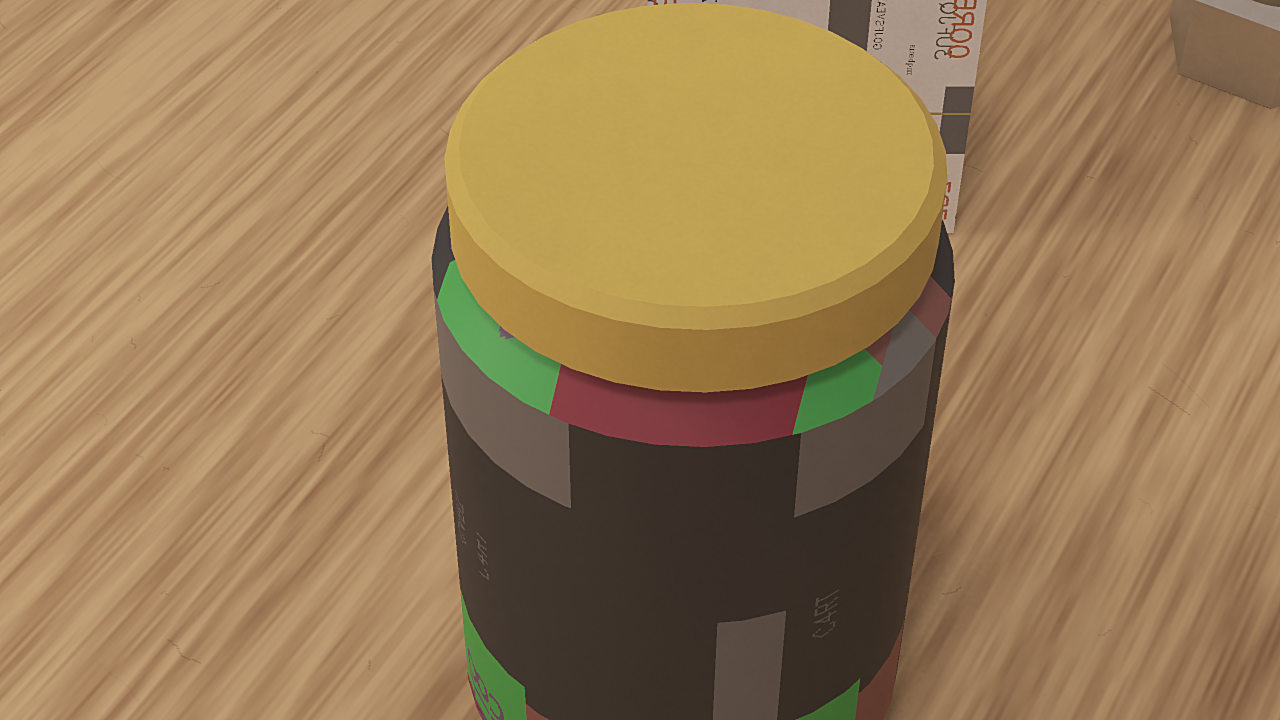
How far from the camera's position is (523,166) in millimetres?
280

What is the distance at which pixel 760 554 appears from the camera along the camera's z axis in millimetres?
289

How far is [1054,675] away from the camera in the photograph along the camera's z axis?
36.4 cm

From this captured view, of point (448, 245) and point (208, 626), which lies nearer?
point (448, 245)

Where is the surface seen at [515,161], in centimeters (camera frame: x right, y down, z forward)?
(-1.6, -2.6, 28.0)

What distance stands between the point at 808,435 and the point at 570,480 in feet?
0.106

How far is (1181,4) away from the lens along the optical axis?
0.483 metres

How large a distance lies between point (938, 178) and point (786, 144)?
0.021 metres

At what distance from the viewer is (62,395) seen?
41.0cm

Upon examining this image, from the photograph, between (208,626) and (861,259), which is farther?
(208,626)

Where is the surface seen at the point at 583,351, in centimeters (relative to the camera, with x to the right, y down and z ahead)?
(-0.7, -0.1, 26.8)

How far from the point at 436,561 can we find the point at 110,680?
0.060 metres

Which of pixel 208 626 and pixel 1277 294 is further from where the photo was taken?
pixel 1277 294

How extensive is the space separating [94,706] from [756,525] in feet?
0.444

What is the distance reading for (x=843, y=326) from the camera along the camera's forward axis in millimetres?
268

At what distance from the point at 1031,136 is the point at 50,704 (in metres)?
0.239

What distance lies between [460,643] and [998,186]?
0.162 metres

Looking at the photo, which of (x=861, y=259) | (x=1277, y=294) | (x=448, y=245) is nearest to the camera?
(x=861, y=259)

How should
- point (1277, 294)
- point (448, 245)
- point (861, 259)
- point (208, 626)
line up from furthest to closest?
point (1277, 294)
point (208, 626)
point (448, 245)
point (861, 259)

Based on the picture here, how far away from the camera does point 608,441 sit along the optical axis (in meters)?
0.274

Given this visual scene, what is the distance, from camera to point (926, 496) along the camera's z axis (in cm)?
39.2

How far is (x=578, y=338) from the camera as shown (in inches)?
10.52

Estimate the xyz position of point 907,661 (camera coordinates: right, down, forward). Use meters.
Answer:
(0.046, 0.052, 0.366)
